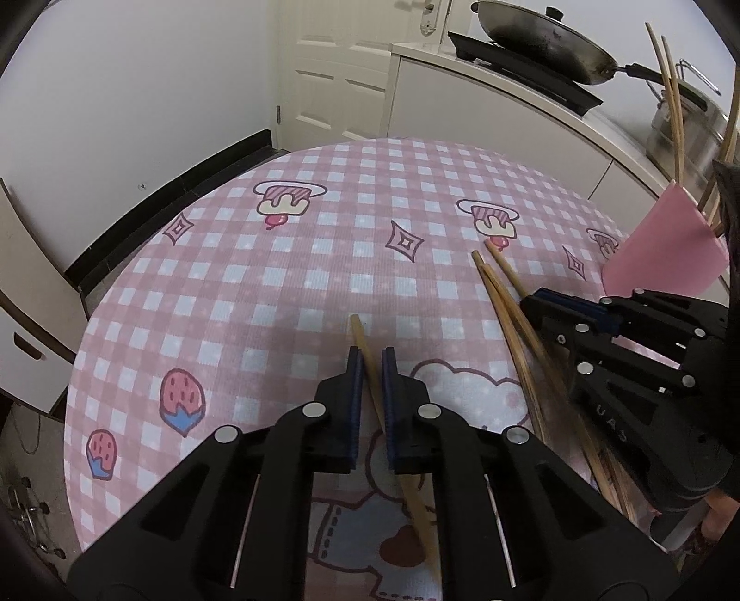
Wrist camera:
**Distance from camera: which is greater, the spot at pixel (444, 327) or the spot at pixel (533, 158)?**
The spot at pixel (533, 158).

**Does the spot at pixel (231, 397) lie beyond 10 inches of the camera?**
No.

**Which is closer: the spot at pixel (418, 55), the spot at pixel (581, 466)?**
The spot at pixel (581, 466).

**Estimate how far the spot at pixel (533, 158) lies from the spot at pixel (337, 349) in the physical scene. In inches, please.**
Approximately 16.4 inches.

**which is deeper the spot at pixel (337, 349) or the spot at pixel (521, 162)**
The spot at pixel (521, 162).

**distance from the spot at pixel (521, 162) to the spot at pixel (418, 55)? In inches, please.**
Approximately 9.5 inches.

